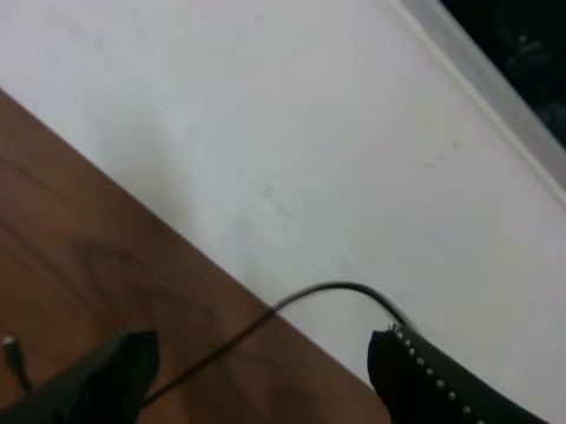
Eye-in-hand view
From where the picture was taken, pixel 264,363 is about 49 cm away.
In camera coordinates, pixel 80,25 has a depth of 37 cm.
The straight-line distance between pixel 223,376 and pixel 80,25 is 40 cm.
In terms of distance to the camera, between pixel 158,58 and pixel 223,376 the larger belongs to pixel 223,376.
